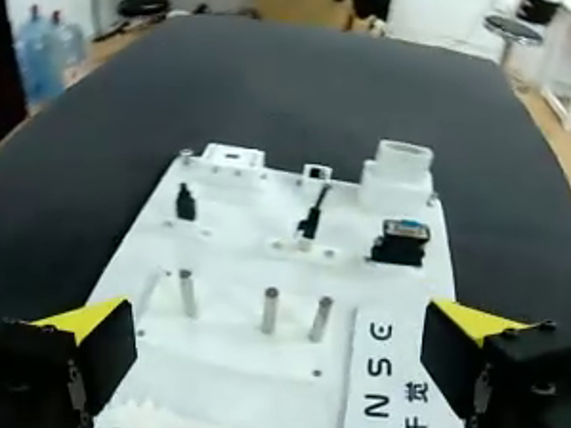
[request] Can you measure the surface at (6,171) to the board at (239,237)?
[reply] Approx. 0.264 metres
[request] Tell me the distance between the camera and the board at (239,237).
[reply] Approx. 0.310 metres
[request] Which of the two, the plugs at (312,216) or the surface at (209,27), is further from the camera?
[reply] The surface at (209,27)
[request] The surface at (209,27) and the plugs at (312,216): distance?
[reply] Approx. 0.553 metres
